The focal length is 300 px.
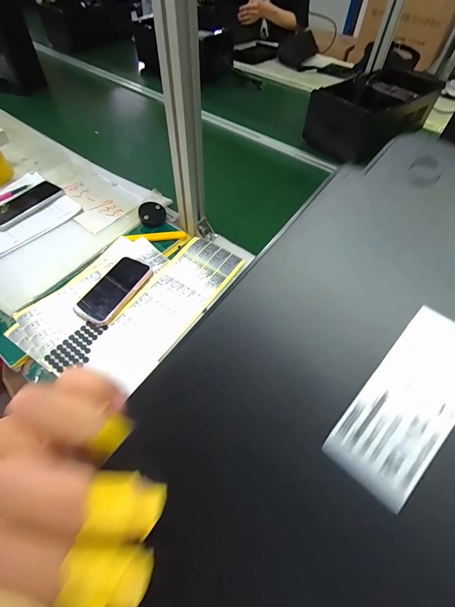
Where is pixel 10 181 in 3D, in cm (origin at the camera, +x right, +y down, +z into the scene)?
(-53.3, -30.0, 73.2)

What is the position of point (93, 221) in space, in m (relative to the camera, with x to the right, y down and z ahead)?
(-0.298, -0.182, 0.661)

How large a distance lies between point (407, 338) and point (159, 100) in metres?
1.284

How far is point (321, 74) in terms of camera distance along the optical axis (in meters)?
1.233

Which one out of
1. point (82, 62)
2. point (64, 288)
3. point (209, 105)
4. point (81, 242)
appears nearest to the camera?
point (64, 288)

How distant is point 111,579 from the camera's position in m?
0.081

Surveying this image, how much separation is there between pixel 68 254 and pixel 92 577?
0.631 metres

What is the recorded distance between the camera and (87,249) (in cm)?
61.3

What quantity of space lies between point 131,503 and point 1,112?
1.366 meters

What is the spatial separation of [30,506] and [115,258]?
1.843 feet

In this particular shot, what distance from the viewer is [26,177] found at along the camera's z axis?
2.415ft

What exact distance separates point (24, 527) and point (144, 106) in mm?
1342

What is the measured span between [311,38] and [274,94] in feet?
1.724

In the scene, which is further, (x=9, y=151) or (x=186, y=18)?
(x=9, y=151)

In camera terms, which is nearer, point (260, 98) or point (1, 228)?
point (1, 228)

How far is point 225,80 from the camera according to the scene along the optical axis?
1.120 metres

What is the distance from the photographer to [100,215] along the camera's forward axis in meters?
0.672

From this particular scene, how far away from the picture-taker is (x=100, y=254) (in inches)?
23.55

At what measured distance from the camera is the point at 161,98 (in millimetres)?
1106

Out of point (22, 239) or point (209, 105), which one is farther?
point (209, 105)

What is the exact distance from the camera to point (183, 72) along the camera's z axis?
414 mm

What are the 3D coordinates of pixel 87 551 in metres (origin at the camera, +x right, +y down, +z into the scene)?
(-0.039, 0.068, 0.082)

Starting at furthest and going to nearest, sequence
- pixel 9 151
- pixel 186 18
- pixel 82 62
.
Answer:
pixel 82 62, pixel 9 151, pixel 186 18
